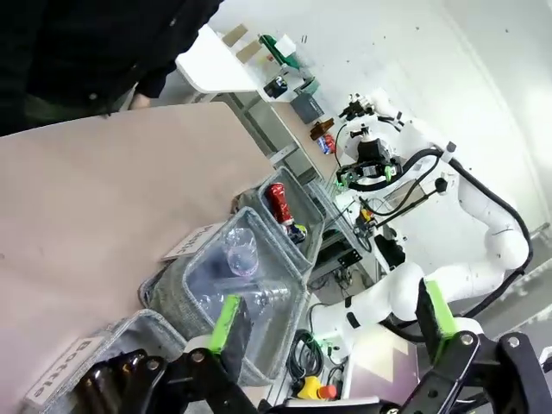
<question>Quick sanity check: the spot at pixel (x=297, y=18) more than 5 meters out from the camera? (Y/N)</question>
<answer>N</answer>
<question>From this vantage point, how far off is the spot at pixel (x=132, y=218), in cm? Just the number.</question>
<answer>47.8</answer>
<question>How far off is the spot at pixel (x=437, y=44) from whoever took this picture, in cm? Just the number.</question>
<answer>251.6</answer>
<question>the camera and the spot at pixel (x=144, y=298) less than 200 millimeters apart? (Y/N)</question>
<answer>N</answer>
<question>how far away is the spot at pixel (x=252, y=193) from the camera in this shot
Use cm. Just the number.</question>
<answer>72.6</answer>
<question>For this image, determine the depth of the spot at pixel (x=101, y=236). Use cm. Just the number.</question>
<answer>41.0</answer>
